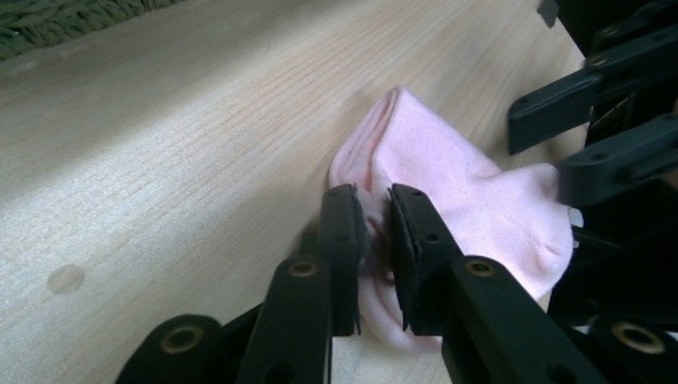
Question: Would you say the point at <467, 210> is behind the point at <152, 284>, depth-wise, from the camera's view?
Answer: Yes

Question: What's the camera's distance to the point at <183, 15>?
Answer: 0.110 meters

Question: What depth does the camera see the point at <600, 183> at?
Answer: 0.102 meters

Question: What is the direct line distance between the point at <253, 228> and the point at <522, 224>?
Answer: 0.088 meters

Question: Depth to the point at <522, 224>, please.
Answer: 0.117 meters

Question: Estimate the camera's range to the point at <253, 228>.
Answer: 0.102 meters

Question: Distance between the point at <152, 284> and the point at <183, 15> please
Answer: 0.083 meters

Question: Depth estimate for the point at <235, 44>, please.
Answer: 0.117 meters

